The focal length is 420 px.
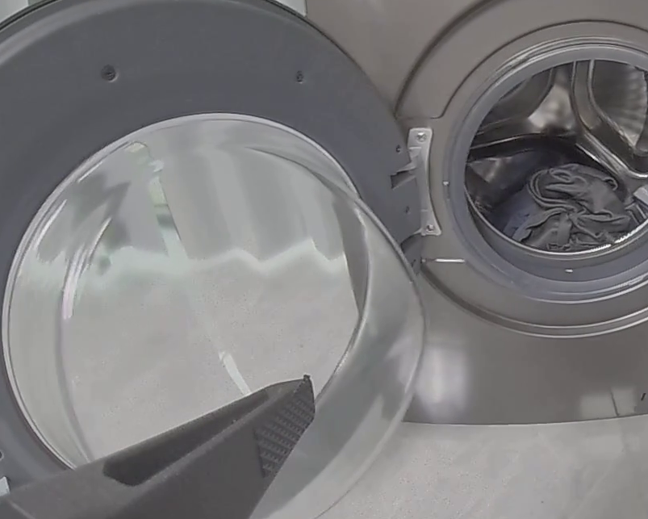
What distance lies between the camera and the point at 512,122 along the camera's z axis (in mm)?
633

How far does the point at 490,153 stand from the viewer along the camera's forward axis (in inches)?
27.26

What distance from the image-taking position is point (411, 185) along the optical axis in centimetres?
40.8

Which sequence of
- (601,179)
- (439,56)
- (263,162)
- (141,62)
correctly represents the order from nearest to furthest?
(141,62) < (263,162) < (439,56) < (601,179)

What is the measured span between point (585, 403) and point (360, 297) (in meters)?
0.470

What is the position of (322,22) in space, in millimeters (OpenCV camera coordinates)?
(-15, -231, 387)

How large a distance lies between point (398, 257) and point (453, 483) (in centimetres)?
48.8

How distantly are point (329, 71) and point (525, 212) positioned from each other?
491 mm

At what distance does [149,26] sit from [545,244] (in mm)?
554

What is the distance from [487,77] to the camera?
0.364m

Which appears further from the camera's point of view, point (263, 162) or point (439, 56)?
point (439, 56)

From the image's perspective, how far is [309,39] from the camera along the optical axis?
287 millimetres

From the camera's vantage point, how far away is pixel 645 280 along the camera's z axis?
0.427 metres

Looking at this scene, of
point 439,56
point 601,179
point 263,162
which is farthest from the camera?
point 601,179

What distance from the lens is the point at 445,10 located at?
33.6 cm

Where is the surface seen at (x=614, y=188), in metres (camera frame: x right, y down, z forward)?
(0.434, -0.098, 0.525)

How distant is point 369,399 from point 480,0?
375 millimetres

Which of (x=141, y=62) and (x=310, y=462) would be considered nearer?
(x=141, y=62)

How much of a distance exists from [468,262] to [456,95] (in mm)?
208

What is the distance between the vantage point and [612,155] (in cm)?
59.9

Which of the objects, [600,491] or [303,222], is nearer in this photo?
[303,222]

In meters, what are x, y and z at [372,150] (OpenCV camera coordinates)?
(0.039, -0.094, 0.362)

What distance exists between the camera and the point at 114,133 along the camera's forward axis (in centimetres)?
23.7
